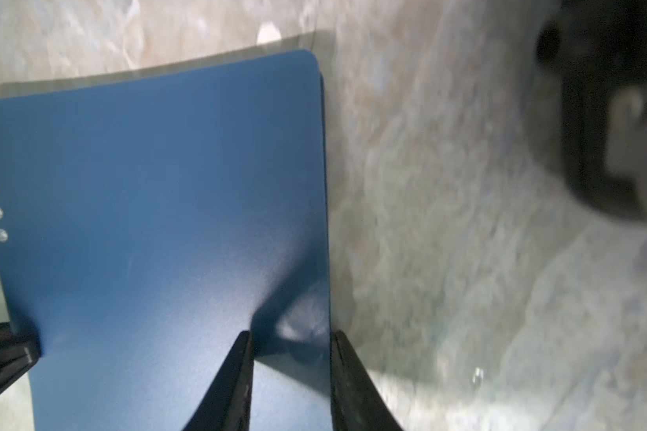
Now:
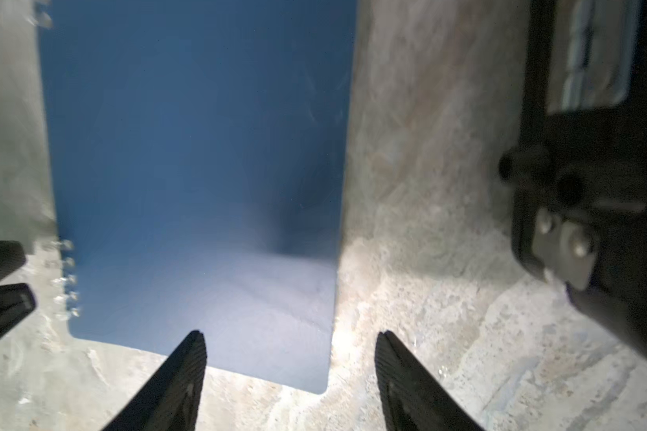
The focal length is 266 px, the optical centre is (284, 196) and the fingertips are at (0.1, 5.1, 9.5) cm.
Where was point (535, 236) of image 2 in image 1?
[610, 142]
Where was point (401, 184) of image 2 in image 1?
[395, 118]
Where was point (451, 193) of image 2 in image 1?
[465, 122]
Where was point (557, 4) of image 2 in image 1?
out of view
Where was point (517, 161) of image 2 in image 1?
[568, 26]
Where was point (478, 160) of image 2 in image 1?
[501, 67]
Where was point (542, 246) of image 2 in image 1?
[627, 150]
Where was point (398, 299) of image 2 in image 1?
[406, 279]
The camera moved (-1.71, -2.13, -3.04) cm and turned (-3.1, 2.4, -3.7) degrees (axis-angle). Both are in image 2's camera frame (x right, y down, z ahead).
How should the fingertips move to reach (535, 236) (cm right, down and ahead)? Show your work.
In image 1: (610, 142)
Lens distortion: small
With the camera's turn undone = (610, 142) rotated by (3.1, -2.4, 3.7) degrees = (590, 150)
Disparity in y = 150 - 236 = -86 px
Pixels from centre = 150 - 196 = -46 px
Depth = (focal length * move down - pixels from centre * move ahead) / disparity = (266 * (-2.13) - (-46) * (-3.04)) / (-86) = (-566.58 - 139.84) / (-86) = -706.42 / (-86) = 8.2 cm
Right of the camera = (x - centre x) * depth / focal length = (535 - 284) * 8.2 / 266 = 7.7 cm
Down from the camera = (y - centre y) * depth / focal length = (236 - 196) * 8.2 / 266 = 1.2 cm
Offset = (right, down, depth) - fingertips = (7.7, 1.2, 8.2) - (0.1, 5.1, 9.5) = (7.6, -3.9, -1.3) cm
Between the fingers? no
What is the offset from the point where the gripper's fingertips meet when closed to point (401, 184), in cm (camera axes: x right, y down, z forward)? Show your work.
In image 1: (395, 118)
Lens distortion: small
With the camera's turn undone = (395, 118) rotated by (3.1, -2.4, 3.7) degrees = (389, 111)
Disparity in y = 111 - 184 = -73 px
Pixels from centre = 111 - 196 = -85 px
Depth = (focal length * move down - pixels from centre * move ahead) / disparity = (266 * (-2.13) - (-85) * (-3.04)) / (-73) = (-566.58 - 258.4) / (-73) = -824.98 / (-73) = 11.3 cm
Right of the camera = (x - centre x) * depth / focal length = (401 - 284) * 11.3 / 266 = 5.0 cm
Down from the camera = (y - centre y) * depth / focal length = (184 - 196) * 11.3 / 266 = -0.5 cm
Offset = (right, down, depth) - fingertips = (5.0, -0.5, 11.3) - (0.1, 5.1, 9.5) = (4.9, -5.6, 1.8) cm
Between the fingers? no
